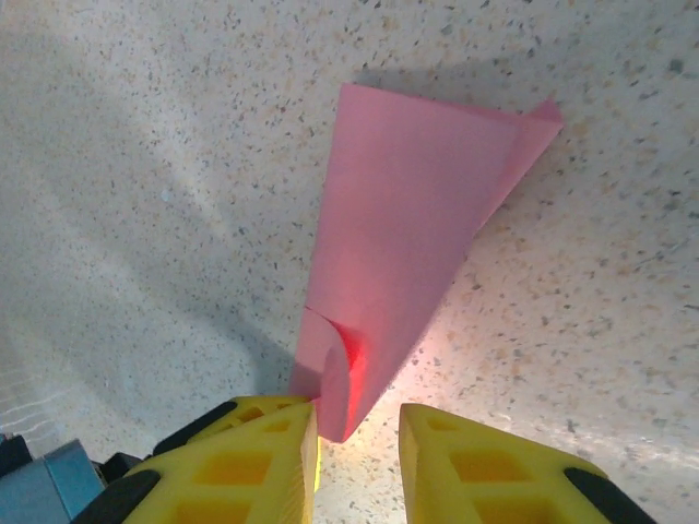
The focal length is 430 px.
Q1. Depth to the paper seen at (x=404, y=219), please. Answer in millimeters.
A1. 169 millimetres

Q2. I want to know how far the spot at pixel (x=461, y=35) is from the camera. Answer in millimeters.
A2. 149 millimetres

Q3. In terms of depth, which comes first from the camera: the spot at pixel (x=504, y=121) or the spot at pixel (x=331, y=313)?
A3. The spot at pixel (x=504, y=121)

